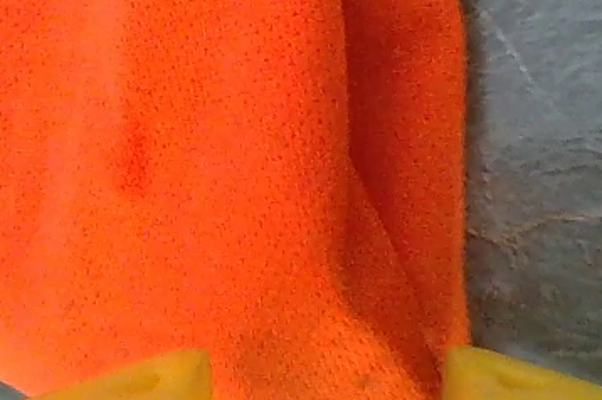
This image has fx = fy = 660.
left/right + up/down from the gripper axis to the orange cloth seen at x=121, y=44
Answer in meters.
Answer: Left: 0.036 meters; up: 0.035 meters
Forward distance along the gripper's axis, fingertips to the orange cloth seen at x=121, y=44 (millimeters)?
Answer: 43 millimeters
